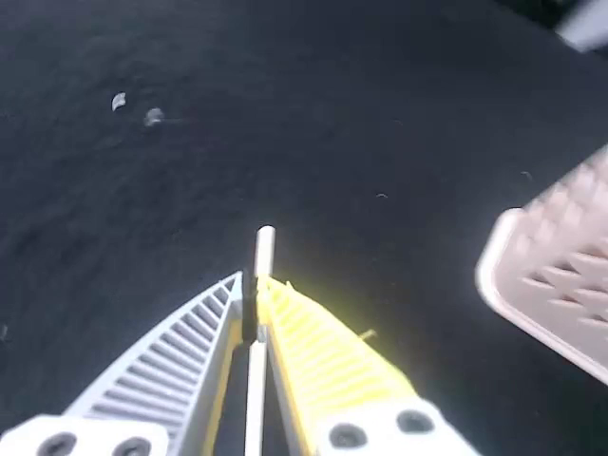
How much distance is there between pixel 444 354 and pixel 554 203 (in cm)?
9.3

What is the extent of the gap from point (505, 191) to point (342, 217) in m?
0.11

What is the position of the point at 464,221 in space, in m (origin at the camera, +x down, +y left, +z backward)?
(0.000, -0.098, -0.246)

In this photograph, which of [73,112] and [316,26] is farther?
[316,26]

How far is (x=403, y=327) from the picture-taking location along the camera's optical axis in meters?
0.21

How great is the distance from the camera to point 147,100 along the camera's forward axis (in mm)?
234

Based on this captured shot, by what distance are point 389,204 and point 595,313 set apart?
106 mm

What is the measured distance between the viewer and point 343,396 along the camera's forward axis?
0.09 meters

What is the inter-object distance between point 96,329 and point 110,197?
6.2cm

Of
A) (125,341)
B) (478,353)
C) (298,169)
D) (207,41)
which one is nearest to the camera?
(125,341)

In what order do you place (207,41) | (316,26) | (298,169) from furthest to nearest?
(316,26) → (207,41) → (298,169)

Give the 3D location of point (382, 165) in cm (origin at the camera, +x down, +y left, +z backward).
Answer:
(-3.3, -5.3, -25.3)

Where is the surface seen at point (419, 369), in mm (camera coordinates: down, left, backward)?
(68, -59, -200)

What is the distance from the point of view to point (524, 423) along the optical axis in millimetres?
198

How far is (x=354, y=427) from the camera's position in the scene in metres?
0.07

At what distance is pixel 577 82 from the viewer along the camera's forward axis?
0.33 meters

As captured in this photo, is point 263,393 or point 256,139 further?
point 256,139

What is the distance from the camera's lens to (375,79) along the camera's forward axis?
11.25 inches

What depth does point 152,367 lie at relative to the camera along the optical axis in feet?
0.31

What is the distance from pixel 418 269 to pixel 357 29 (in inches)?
7.00

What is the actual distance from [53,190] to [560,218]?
0.759 ft

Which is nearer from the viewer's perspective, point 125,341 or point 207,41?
point 125,341

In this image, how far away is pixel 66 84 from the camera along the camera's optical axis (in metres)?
0.23
